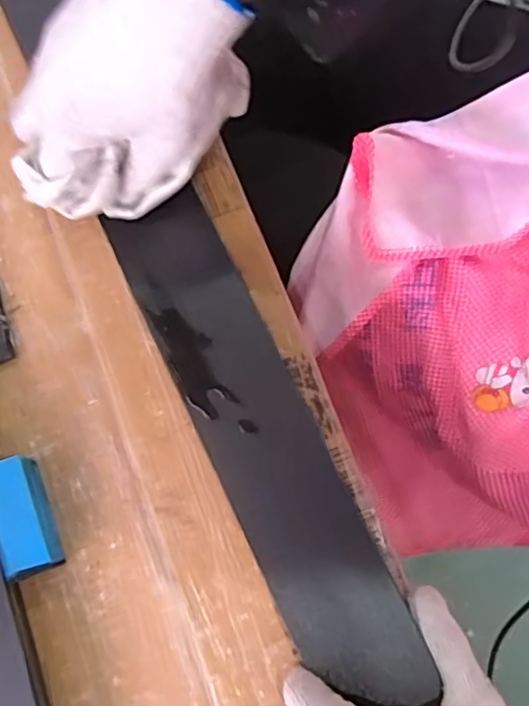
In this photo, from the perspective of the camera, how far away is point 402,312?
43.2 centimetres

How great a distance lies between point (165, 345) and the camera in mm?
347

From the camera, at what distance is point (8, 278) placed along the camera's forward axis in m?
0.370

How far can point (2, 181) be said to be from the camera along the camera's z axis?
38.4 centimetres

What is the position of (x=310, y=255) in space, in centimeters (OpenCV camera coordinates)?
(3.2, -6.9, 44.8)

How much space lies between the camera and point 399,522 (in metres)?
0.530

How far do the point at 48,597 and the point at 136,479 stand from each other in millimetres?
78

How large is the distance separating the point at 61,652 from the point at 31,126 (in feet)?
0.926

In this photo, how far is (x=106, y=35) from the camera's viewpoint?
0.292m

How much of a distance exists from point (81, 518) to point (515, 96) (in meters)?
0.423

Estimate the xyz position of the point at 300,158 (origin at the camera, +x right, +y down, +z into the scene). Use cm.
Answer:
(2.7, -15.7, 50.5)

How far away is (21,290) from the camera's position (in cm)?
36.9

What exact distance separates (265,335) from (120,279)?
9.8cm

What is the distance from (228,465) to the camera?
1.087ft

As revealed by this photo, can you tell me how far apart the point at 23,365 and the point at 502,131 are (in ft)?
1.216

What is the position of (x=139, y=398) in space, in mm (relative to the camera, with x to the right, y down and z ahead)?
(-74, 28, 354)

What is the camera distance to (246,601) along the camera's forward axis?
327 mm
